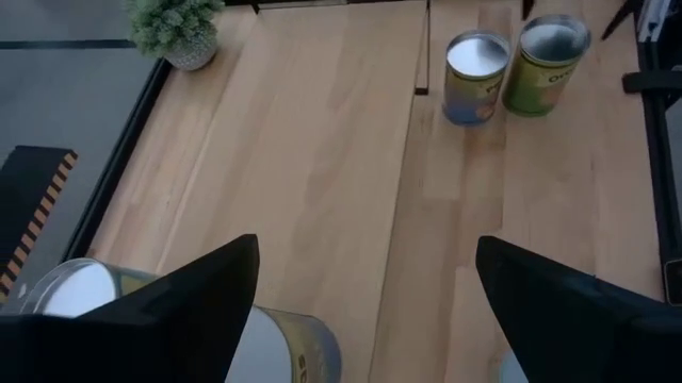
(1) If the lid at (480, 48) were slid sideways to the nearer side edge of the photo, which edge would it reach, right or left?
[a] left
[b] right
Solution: b
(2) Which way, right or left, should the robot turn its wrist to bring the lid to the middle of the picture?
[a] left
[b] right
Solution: b
